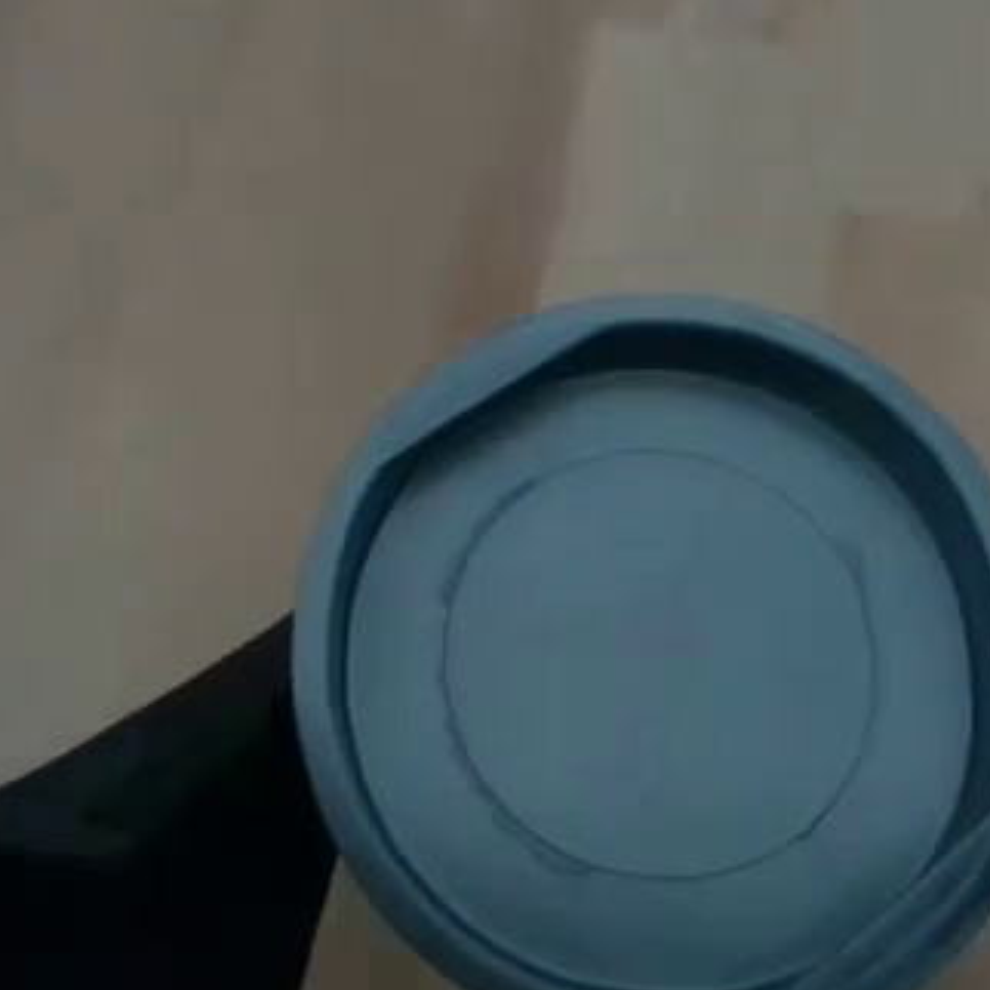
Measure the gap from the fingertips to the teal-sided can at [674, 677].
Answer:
0.8 inches
